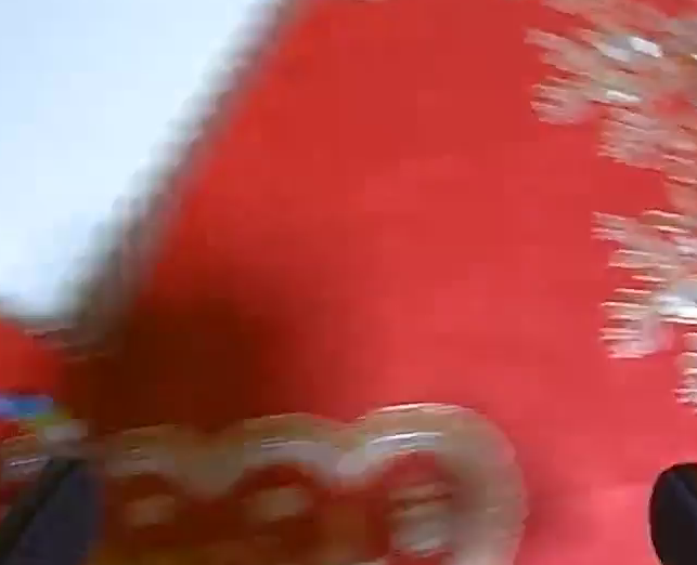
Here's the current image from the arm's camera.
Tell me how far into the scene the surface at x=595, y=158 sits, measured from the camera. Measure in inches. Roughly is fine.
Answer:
Around 10 in.
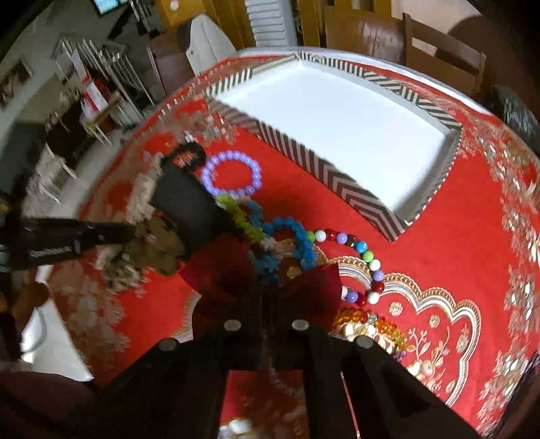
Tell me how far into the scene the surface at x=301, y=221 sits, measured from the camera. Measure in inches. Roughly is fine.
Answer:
Around 7 in.
